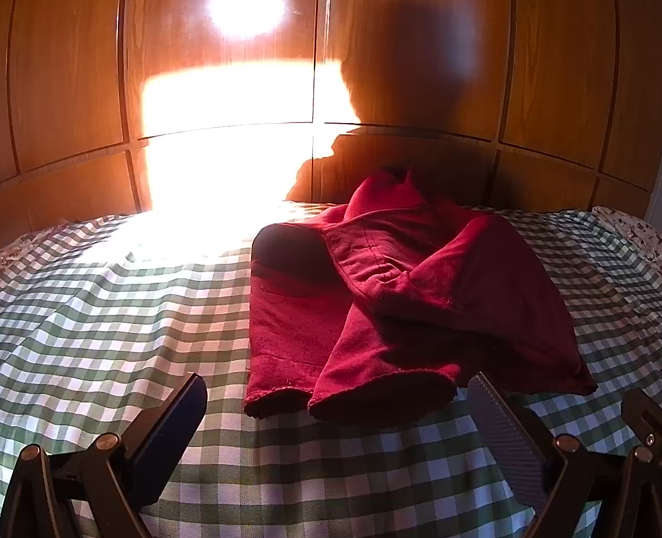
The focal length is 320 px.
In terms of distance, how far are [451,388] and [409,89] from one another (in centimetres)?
60.1

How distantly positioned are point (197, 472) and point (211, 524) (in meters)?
0.04

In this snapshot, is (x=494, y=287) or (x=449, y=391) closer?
(x=449, y=391)

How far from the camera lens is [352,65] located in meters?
0.53

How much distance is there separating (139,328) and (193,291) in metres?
0.08

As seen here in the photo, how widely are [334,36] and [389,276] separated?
50.9 cm

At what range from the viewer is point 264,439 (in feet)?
0.67

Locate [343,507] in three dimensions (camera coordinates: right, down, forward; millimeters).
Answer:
(8, 153, 160)

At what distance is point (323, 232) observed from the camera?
1.250ft

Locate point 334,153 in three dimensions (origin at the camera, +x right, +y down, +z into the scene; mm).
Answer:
(7, -240, 625)

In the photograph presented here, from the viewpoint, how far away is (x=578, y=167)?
2.188 ft

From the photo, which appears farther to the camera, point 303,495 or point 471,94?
point 471,94

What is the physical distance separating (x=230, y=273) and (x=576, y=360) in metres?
0.42

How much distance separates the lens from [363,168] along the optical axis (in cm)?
64.7

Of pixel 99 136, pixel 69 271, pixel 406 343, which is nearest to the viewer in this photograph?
pixel 406 343

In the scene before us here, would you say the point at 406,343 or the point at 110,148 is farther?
the point at 110,148

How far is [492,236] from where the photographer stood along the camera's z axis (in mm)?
262

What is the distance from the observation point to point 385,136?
2.012 feet

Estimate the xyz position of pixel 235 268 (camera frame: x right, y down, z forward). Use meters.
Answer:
(-0.127, -0.002, 0.404)

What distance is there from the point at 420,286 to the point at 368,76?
0.50 m

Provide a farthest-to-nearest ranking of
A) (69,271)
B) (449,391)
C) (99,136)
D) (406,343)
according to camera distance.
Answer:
(99,136) → (69,271) → (406,343) → (449,391)

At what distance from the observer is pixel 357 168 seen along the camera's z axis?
0.65 meters

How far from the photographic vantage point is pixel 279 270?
0.38 meters
